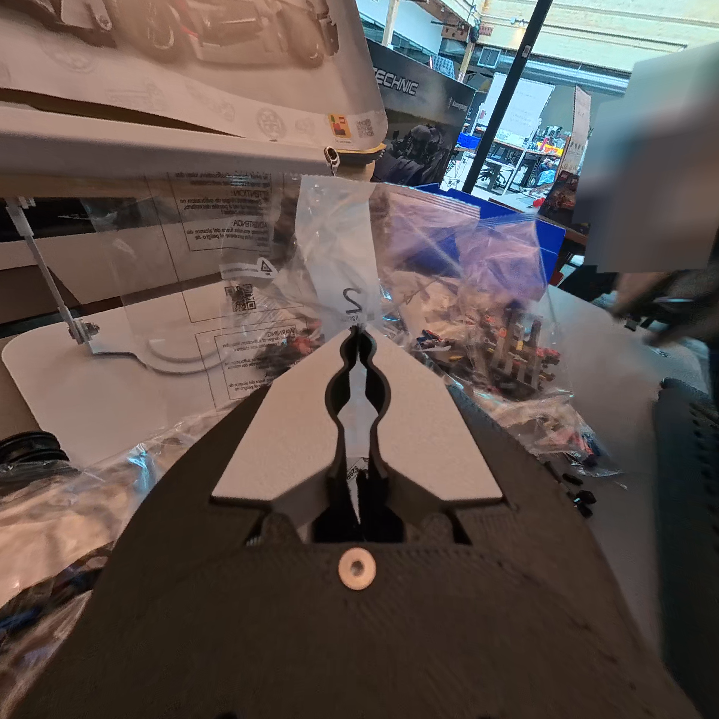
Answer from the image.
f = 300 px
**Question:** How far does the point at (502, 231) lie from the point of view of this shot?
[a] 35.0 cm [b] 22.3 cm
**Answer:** [b] 22.3 cm

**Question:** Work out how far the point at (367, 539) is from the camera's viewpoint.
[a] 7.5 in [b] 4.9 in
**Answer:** [a] 7.5 in

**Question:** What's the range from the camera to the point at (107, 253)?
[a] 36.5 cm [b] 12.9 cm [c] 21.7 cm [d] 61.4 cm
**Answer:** [a] 36.5 cm

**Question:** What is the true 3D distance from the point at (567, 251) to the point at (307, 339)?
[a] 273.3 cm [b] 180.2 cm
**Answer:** [b] 180.2 cm

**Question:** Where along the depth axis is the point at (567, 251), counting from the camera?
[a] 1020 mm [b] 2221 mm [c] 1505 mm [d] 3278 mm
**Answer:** [c] 1505 mm

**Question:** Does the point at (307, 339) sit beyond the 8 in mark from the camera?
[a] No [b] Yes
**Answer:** [a] No

